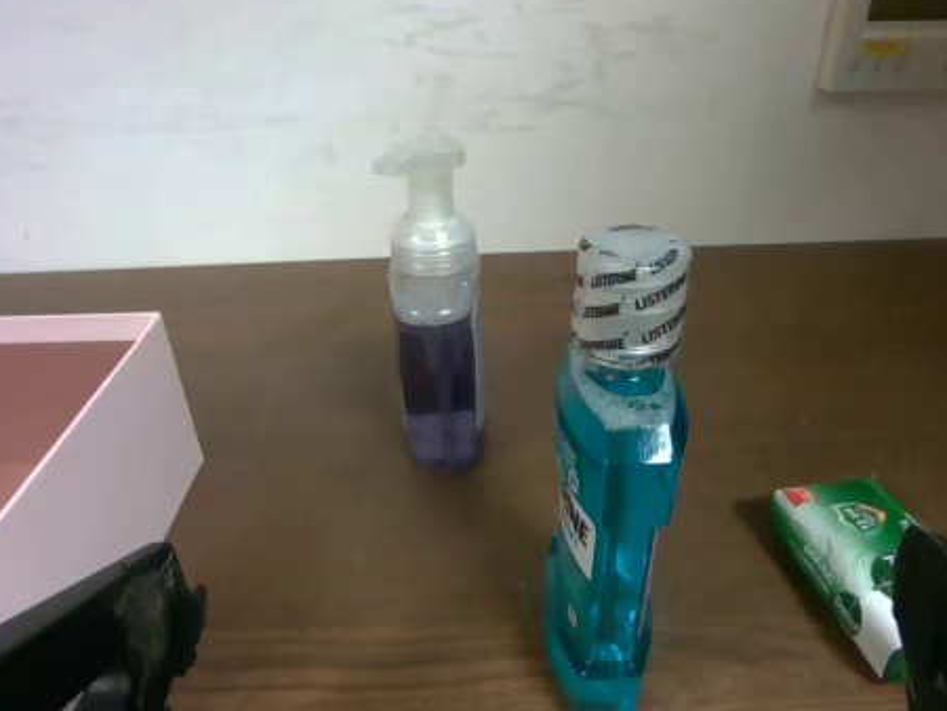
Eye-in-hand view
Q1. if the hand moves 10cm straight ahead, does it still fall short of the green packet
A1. yes

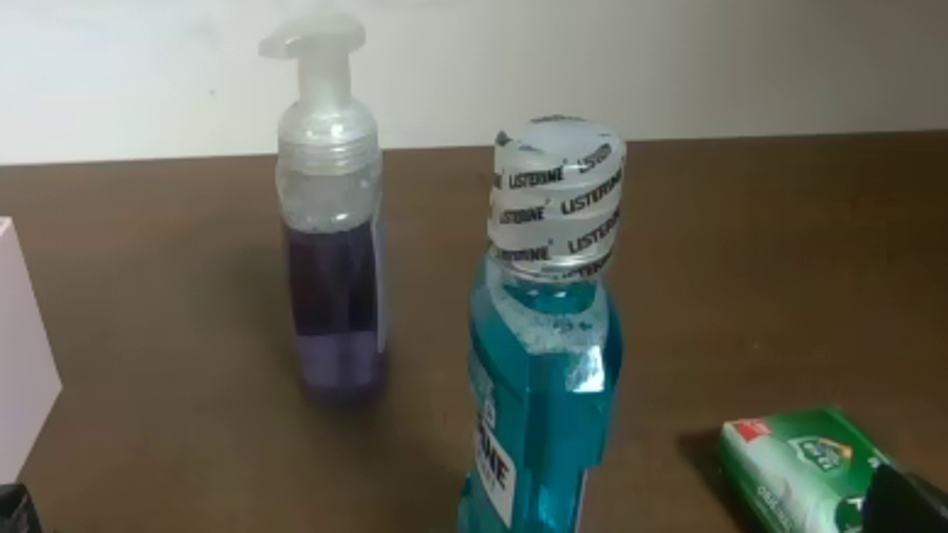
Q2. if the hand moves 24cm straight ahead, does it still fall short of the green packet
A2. no

